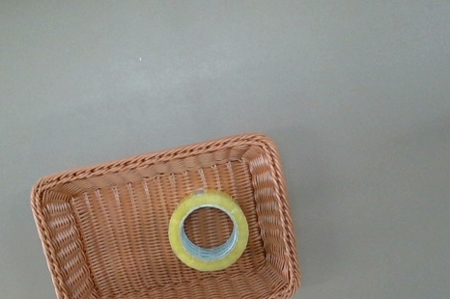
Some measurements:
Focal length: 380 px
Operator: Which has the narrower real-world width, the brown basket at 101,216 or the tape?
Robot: tape
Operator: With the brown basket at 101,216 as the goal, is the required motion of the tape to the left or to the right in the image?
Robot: left
